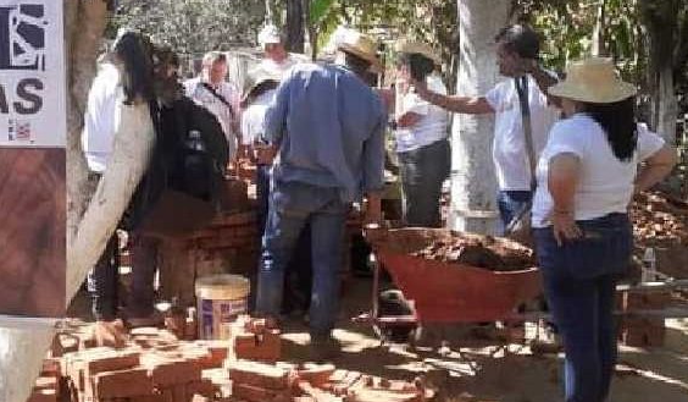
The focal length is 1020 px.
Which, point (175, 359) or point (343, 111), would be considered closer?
point (175, 359)

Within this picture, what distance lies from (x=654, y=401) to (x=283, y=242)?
2.22m

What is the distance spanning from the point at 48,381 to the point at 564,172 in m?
2.66

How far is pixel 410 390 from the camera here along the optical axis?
4617mm

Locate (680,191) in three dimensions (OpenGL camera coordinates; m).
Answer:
(4.56, 0.14, -14.21)

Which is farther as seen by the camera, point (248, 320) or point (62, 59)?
point (248, 320)

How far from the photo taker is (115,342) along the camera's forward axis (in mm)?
5157

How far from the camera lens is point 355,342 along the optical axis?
21.0 feet

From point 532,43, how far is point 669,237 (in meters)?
4.66

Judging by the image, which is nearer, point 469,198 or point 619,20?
point 469,198

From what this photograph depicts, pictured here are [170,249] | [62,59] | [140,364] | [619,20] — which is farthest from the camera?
[619,20]

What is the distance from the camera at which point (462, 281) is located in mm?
5197

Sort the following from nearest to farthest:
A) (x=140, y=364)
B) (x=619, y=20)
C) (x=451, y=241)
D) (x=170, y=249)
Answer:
(x=140, y=364) < (x=451, y=241) < (x=170, y=249) < (x=619, y=20)

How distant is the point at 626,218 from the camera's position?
4.69m

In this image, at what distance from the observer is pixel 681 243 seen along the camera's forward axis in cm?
935

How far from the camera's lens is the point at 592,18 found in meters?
18.7

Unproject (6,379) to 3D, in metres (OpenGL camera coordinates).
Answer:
(-1.12, -0.60, -3.34)

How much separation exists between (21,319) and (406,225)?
4771 millimetres

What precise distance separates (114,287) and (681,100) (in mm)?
11733

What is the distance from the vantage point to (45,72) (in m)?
2.79

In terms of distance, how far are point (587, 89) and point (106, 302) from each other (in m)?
3.55

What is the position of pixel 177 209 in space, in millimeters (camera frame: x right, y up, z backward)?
(-990, -51, -6008)

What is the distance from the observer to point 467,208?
6.55 metres
